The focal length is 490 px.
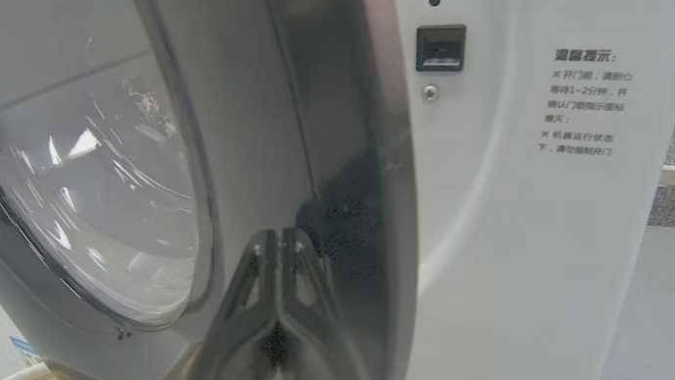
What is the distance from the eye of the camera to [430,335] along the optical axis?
1.036 feet

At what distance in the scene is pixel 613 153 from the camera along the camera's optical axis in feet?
0.742

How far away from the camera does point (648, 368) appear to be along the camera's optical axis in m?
0.679

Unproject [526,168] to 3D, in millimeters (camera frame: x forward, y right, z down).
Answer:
(241, 88, -10)

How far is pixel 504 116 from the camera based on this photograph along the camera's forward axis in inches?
9.19

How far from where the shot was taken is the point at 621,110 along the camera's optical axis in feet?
0.709

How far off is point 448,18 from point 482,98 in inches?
1.65

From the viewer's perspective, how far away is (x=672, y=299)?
2.585 feet

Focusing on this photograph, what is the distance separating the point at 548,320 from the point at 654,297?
632 mm

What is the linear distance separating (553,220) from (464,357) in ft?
0.378

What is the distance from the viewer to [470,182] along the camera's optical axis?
26.6cm

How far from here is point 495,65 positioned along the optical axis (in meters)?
0.231

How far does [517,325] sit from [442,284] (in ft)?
0.154

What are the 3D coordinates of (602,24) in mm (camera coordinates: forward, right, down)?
(201, 104, -66)

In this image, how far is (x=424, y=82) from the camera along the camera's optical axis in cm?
25.2

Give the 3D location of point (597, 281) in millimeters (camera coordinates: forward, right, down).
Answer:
(261, 129, 46)

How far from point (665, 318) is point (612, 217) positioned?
2.100ft

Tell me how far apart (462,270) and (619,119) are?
11.1cm
